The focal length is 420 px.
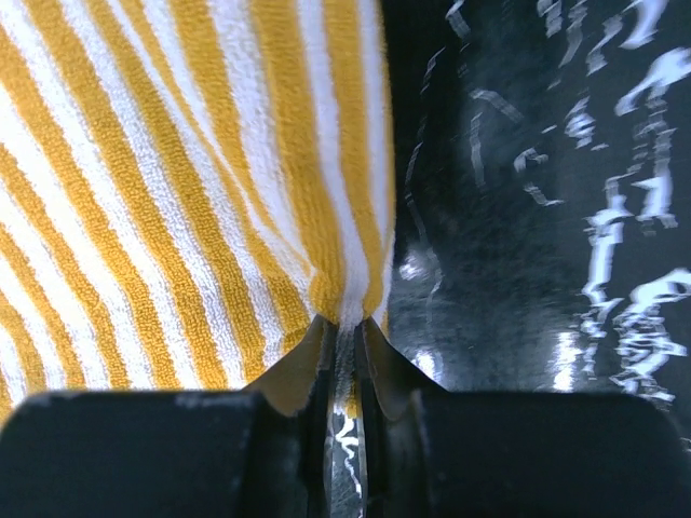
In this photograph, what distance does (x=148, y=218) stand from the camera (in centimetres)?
13.9

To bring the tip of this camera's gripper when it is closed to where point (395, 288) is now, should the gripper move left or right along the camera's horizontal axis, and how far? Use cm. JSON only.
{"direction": "right", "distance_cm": 1.9}

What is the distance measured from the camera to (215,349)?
159mm

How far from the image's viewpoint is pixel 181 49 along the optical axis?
0.380 feet

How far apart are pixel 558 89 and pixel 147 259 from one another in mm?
143

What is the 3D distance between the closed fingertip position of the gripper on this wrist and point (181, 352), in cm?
6.5

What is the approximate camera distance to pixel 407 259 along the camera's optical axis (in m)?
0.154

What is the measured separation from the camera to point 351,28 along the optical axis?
111 millimetres

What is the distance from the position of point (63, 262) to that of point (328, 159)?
0.104m

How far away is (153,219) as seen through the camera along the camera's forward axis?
139mm

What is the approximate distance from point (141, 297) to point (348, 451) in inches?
4.85

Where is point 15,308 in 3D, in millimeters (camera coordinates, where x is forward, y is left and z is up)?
(159, 127, -17)

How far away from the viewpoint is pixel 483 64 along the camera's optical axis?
0.122 m

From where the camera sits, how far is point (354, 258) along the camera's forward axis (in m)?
0.129

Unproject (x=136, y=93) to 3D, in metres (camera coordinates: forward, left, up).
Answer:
(0.125, 0.064, 0.051)

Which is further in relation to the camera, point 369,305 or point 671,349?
point 671,349

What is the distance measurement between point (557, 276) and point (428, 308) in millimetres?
49

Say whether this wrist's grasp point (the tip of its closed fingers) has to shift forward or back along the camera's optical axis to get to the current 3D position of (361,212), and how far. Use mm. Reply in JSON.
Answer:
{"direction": "back", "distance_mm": 22}

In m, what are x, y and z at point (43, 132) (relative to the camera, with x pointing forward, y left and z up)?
(0.131, 0.096, 0.041)

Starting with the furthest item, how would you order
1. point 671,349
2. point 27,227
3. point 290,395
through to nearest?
point 671,349 → point 27,227 → point 290,395

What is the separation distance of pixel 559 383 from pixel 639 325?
0.130ft

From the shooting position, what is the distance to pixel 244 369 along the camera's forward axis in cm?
16.5

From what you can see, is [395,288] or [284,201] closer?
[284,201]

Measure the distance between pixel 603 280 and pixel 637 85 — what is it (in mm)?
67

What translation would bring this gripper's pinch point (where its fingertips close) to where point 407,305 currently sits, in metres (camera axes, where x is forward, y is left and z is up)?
(0.015, -0.024, 0.003)

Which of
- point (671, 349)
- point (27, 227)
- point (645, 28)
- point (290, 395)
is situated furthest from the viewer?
point (671, 349)

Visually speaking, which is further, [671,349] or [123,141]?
[671,349]
